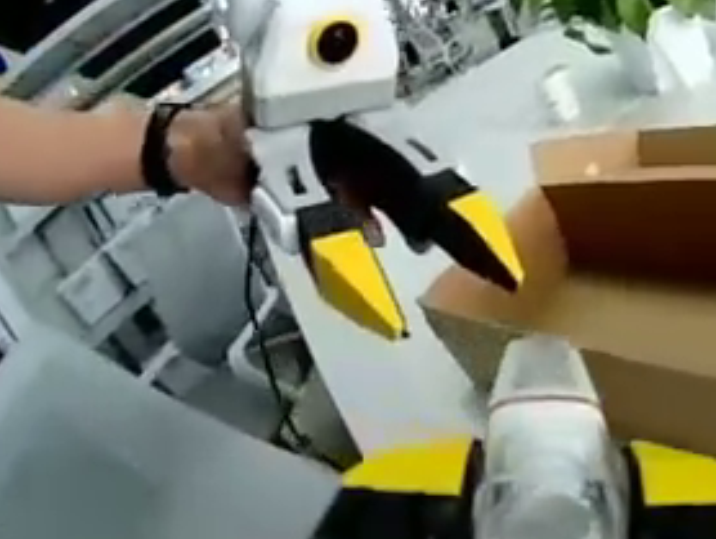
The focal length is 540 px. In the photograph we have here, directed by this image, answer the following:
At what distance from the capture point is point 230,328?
1521mm

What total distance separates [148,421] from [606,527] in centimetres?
30.5

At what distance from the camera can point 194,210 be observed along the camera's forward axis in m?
1.460

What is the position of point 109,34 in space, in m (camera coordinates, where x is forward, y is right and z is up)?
(2.413, -1.371, 1.075)

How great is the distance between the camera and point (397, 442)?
422 millimetres

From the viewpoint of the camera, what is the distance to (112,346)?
7.720ft

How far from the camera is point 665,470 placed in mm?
86

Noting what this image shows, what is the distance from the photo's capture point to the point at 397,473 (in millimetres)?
94

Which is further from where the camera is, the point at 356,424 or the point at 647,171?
the point at 356,424

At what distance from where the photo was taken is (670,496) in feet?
0.254

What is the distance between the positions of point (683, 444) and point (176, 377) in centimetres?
212.5

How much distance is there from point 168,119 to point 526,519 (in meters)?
0.320

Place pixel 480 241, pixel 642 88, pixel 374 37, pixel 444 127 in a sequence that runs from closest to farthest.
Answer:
pixel 480 241
pixel 374 37
pixel 642 88
pixel 444 127

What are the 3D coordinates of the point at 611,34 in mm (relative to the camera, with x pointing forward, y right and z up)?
(669, 354, 342)

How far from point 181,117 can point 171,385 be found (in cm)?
200.9

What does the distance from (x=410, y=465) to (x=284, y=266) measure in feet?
3.022

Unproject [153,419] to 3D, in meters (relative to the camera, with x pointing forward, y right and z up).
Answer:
(0.327, -0.138, -0.096)

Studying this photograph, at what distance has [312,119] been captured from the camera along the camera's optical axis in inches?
10.35

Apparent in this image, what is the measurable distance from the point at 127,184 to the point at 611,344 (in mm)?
354

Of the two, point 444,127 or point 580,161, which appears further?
point 444,127

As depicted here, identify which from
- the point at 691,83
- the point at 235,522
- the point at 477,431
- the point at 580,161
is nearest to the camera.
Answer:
the point at 235,522

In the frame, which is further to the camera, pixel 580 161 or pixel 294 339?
pixel 294 339

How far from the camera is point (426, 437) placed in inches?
16.13
